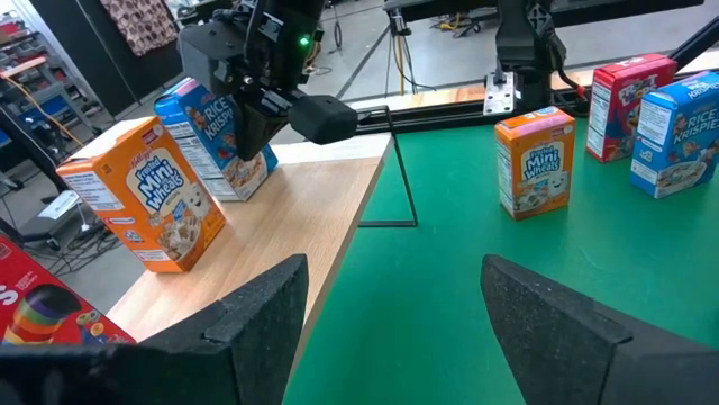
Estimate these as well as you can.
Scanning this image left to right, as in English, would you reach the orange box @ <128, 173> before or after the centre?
Before.
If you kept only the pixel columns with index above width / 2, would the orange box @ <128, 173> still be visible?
No.
